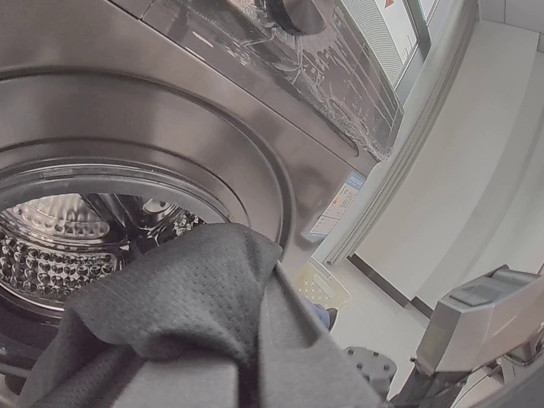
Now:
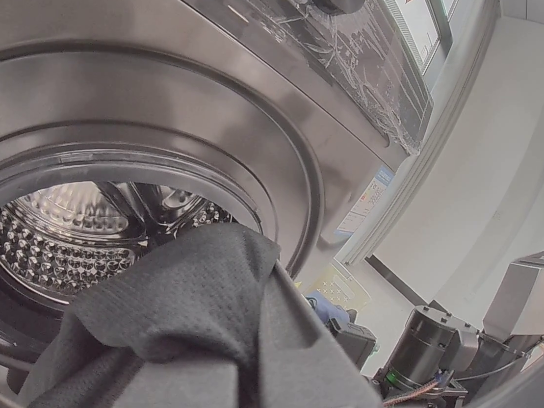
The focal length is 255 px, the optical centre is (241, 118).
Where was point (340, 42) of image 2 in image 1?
[305, 61]
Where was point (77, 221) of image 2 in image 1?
[59, 227]
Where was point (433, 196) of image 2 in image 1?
[413, 196]
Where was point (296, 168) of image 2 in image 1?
[266, 177]
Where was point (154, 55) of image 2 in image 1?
[128, 78]
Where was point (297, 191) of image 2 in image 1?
[269, 199]
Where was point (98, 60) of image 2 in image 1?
[76, 83]
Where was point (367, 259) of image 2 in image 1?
[349, 258]
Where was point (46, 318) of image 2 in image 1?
[31, 323]
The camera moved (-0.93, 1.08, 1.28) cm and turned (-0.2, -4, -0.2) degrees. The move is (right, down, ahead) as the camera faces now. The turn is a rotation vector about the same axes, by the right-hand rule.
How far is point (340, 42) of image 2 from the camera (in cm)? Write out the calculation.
Match in image 1: (305, 61)
Lens distortion: too large to triangulate
Depth ≈ 18.1 cm
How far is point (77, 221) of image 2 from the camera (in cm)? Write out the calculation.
Match in image 1: (59, 227)
Lens distortion: too large to triangulate
Depth ≈ 44.0 cm
